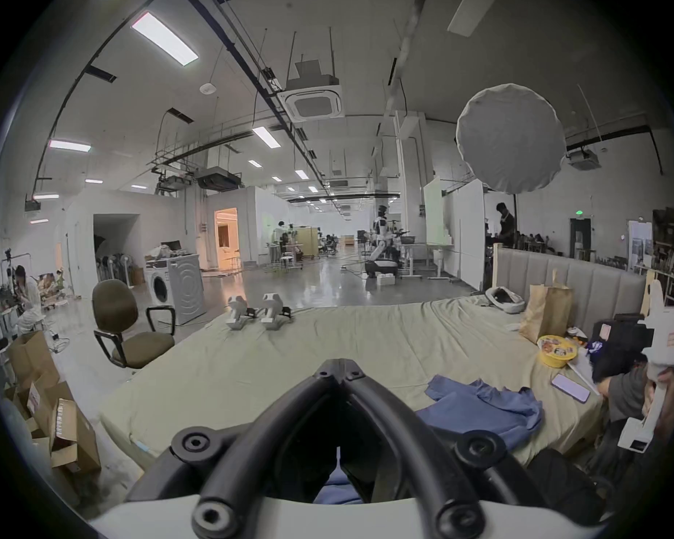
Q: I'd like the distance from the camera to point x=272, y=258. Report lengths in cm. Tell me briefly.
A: In camera coordinates, point x=272, y=258 has a depth of 685.4 centimetres.
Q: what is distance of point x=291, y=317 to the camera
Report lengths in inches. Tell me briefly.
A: Relative to the camera, point x=291, y=317 sits at a depth of 46.0 inches.
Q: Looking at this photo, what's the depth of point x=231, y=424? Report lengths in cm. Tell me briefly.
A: The camera sees point x=231, y=424 at a depth of 39.2 centimetres.
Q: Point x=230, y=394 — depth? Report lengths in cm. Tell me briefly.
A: The estimated depth of point x=230, y=394 from the camera is 51.0 centimetres.
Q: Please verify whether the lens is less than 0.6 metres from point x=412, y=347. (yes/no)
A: no
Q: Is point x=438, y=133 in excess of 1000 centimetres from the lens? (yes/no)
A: no
